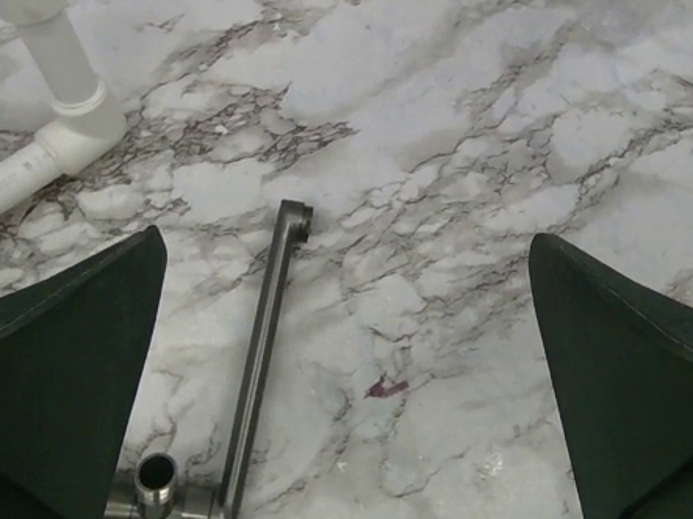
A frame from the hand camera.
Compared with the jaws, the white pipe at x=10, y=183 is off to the left.
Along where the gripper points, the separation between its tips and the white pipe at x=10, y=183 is 14 centimeters.
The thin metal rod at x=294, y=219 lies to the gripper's left.
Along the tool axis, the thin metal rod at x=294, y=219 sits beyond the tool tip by 14 centimeters.
